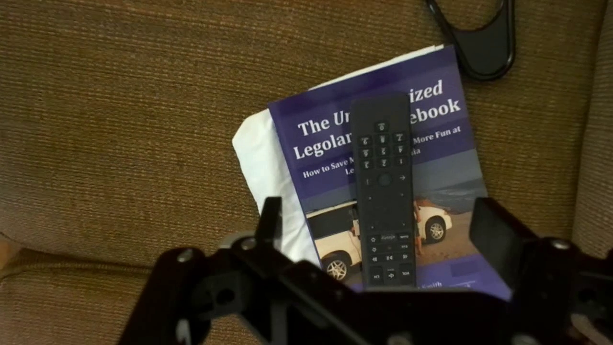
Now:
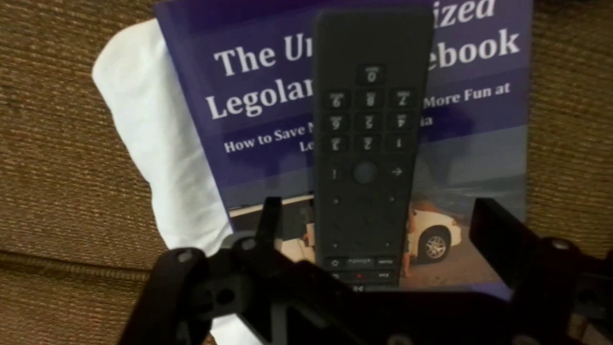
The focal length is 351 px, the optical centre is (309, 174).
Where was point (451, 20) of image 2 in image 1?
[420, 97]
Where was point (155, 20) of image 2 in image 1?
[267, 109]
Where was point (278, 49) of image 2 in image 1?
[331, 119]
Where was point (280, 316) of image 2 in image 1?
on the gripper
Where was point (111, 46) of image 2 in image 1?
[244, 124]
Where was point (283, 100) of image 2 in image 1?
[334, 146]
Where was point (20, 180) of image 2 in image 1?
[174, 210]
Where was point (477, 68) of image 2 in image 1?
[439, 119]
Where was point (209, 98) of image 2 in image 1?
[295, 148]
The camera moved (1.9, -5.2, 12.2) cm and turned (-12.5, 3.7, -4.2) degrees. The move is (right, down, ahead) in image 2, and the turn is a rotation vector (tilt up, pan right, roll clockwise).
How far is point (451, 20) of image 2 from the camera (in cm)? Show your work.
In image 1: (420, 97)
Lens distortion: small
With the camera's turn undone = (420, 97) rotated by (12.5, -3.7, 4.2) degrees = (411, 22)
Parallax in x = 411 − 451 = -40 px
Pixels from centre = 411 − 309 = 102 px
Depth = (focal length × move right − pixels from centre × move ahead) / parallax = (351 × 1.9 − 102 × 12.2) / (-40) = (666.9 − 1244.4) / (-40) = -577.5 / (-40) = 14.4 cm
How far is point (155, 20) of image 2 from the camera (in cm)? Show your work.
In image 1: (267, 109)
Lens distortion: small
With the camera's turn undone = (267, 109) rotated by (12.5, -3.7, 4.2) degrees = (248, 20)
Parallax in x = 248 − 155 = 93 px
Pixels from centre = 248 − 309 = -61 px
Depth = (focal length × move right − pixels from centre × move ahead) / parallax = (351 × 1.9 − (-61) × 12.2) / 93 = (666.9 − (-744.2)) / 93 = 1411.1 / 93 = 15.2 cm
